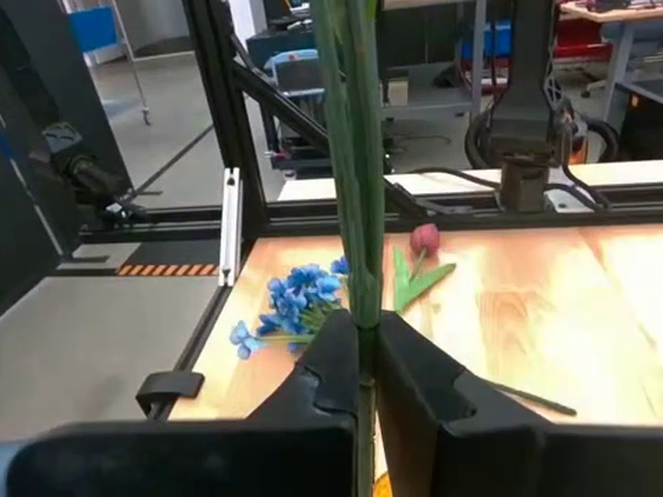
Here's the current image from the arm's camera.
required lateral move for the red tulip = right
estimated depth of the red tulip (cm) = 53.2
